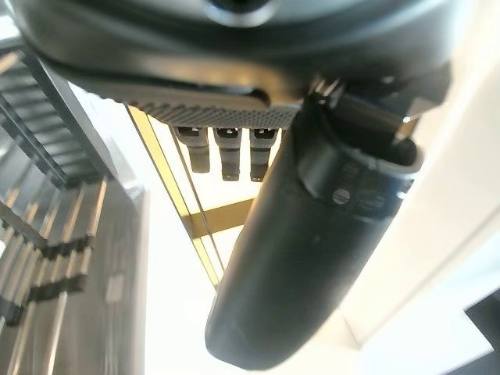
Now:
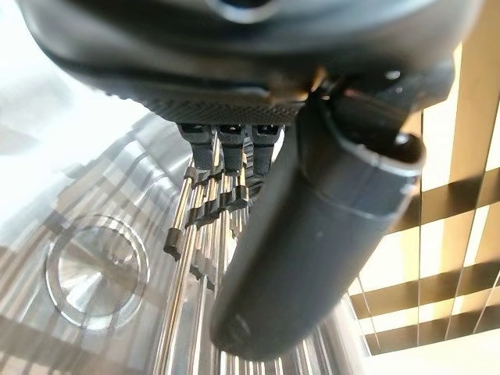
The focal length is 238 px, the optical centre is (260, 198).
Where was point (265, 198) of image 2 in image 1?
moved
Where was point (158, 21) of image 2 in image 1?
on the gripper
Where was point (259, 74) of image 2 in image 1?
on the gripper
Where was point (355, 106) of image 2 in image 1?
on the gripper
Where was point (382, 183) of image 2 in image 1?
on the gripper
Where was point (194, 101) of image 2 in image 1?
on the gripper
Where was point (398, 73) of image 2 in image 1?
on the gripper
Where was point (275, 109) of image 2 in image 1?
on the gripper
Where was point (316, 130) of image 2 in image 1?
on the gripper
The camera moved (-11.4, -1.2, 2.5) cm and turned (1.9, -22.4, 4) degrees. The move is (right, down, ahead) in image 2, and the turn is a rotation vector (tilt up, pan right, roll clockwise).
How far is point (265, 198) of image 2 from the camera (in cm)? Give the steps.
Match in image 1: it moved, so can't triangulate
Depth ≈ 6.5 cm
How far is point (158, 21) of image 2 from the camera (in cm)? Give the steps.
Match in image 1: it moves with the camera, so can't triangulate
Depth ≈ 4.2 cm
